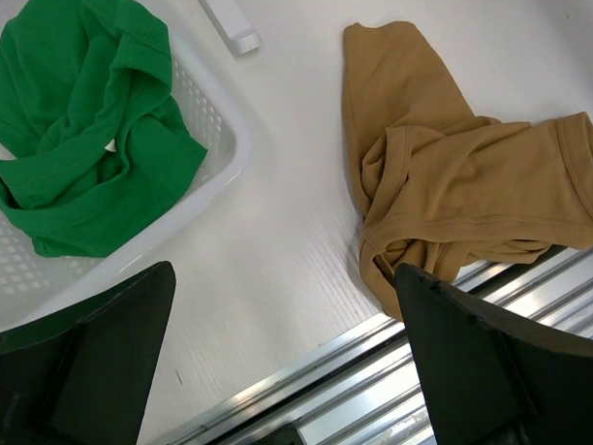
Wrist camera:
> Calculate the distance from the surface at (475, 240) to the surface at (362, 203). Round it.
~11 centimeters
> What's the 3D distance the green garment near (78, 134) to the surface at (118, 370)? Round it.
~31 centimeters
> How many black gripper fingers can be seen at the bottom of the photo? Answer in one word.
Two
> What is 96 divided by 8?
12
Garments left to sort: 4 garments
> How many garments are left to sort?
4 garments
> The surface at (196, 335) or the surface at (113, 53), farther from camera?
the surface at (196, 335)
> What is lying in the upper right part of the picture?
A crumpled brown garment
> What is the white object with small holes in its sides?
It is a plastic basket.
